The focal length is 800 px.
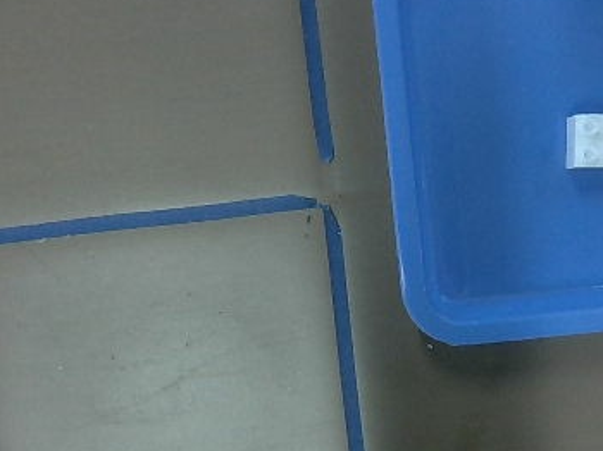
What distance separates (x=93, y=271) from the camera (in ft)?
1.71

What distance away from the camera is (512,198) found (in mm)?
505

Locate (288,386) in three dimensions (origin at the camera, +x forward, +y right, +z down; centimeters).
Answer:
(51.4, -0.8, 10.5)

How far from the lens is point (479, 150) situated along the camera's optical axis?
506 millimetres

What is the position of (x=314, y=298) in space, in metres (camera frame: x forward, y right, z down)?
(0.513, 0.008, 0.047)

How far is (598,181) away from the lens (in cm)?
50.2

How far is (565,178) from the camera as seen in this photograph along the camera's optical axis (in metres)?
0.50

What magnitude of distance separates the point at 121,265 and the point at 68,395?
0.303 ft

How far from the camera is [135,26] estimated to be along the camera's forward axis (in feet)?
1.70

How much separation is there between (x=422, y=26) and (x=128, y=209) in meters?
0.22

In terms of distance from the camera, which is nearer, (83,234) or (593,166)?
(593,166)

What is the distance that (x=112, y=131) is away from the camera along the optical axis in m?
0.52

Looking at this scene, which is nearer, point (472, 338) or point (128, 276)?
point (472, 338)

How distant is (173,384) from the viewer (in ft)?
1.70

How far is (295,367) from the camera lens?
514 millimetres

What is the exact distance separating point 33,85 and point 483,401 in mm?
353

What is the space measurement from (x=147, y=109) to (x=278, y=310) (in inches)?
6.01

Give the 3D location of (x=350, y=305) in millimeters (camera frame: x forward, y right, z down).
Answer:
(511, 32, 52)

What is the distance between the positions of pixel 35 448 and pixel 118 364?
7.9cm

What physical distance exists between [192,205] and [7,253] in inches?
4.86
